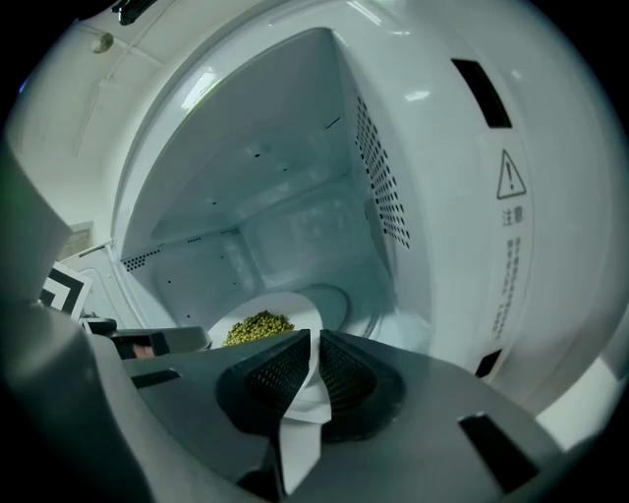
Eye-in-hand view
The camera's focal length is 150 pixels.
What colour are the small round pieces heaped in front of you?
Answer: Yellowish green
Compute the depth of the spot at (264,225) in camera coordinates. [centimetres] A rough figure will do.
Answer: 33
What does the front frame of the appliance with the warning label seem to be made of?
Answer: It seems to be made of smooth, glossy plastic or painted metal.
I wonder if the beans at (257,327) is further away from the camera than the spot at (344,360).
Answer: yes
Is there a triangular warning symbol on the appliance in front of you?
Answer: Yes, there is a triangle with an exclamation mark on its front frame.
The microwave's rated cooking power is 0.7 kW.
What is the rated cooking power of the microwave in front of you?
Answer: 0.7 kW
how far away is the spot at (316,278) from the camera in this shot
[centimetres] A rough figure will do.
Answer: 31
